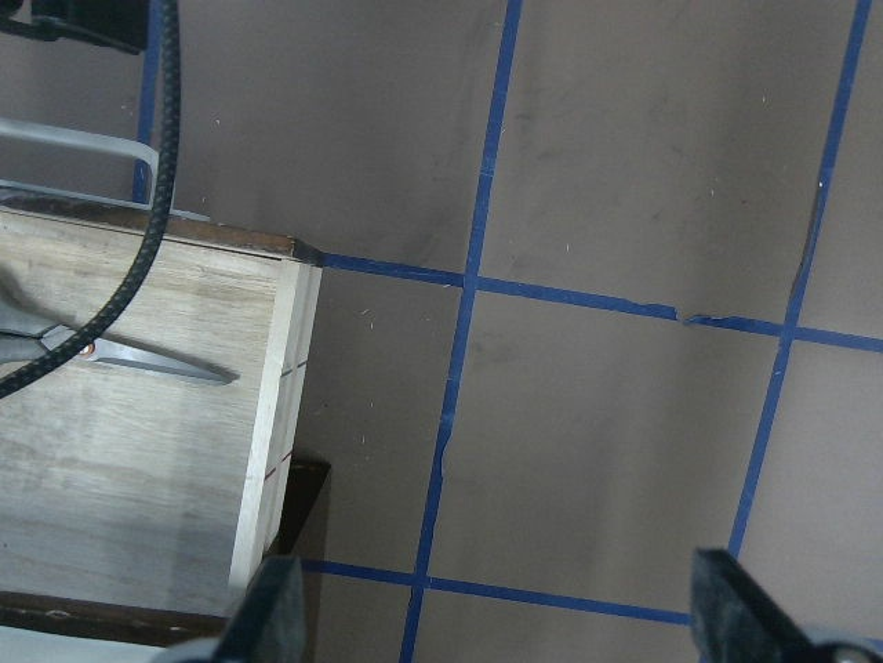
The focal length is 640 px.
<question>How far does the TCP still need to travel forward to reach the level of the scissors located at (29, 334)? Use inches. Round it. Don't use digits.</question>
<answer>eight inches</answer>
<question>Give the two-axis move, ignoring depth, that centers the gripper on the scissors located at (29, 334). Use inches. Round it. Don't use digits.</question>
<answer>left by nine inches and up by one inch</answer>
